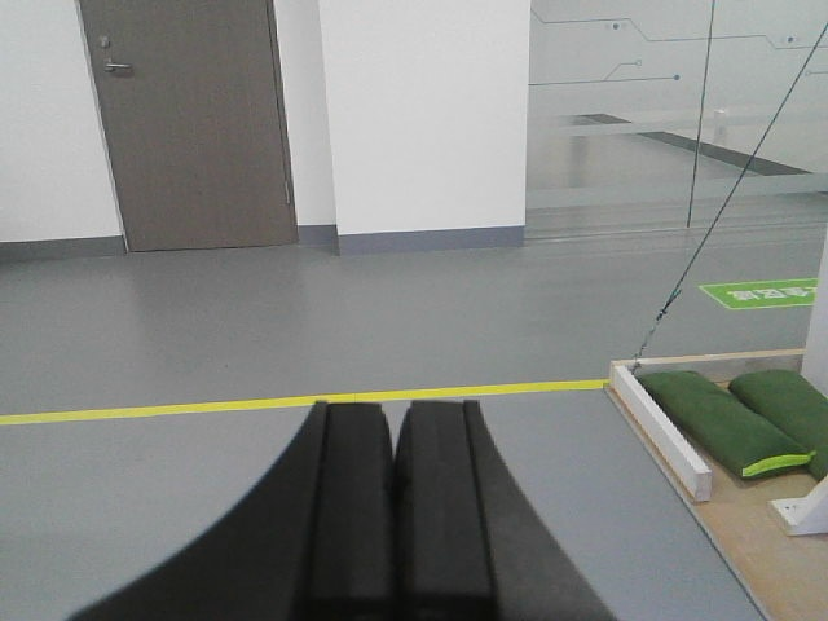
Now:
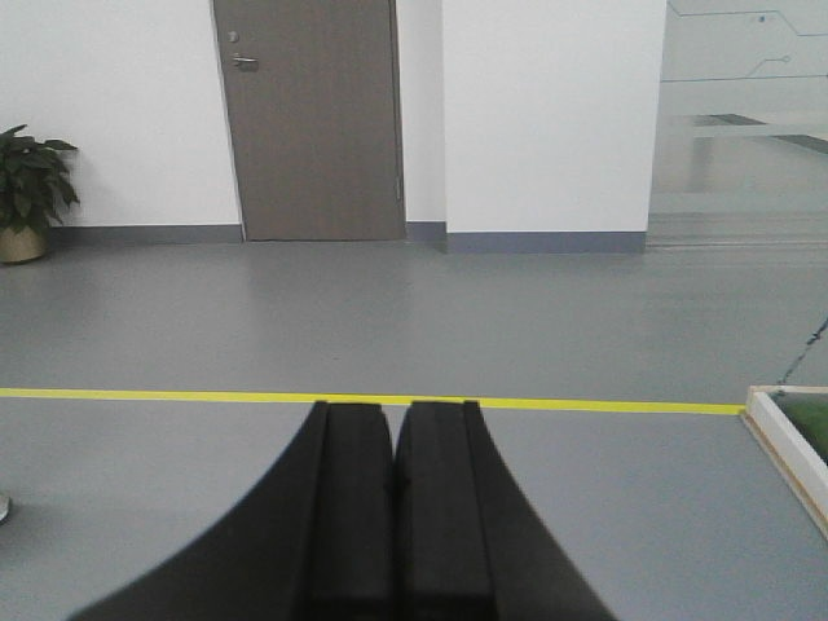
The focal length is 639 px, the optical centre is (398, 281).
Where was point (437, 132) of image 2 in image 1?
[323, 136]
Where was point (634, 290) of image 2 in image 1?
[515, 281]
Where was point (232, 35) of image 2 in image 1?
[103, 40]
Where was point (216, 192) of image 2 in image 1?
[95, 203]
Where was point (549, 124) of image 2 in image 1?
[429, 127]
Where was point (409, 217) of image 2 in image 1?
[300, 222]
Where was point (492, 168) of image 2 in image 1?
[378, 171]
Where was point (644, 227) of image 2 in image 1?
[523, 222]
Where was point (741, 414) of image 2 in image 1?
[606, 387]
